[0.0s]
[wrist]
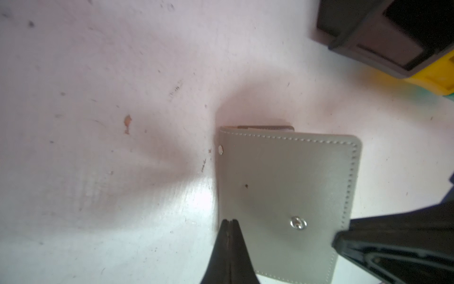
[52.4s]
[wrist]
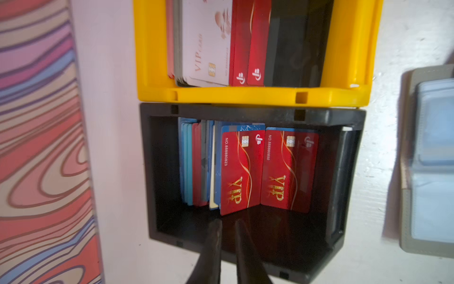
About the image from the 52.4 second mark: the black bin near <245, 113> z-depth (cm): 11.0
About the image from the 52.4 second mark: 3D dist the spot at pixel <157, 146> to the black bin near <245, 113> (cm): 8.5
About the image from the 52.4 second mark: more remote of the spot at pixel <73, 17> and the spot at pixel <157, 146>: spot at pixel <73, 17>
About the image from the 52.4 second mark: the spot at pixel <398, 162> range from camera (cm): 15.3
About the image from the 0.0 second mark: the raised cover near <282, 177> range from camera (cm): 9.8
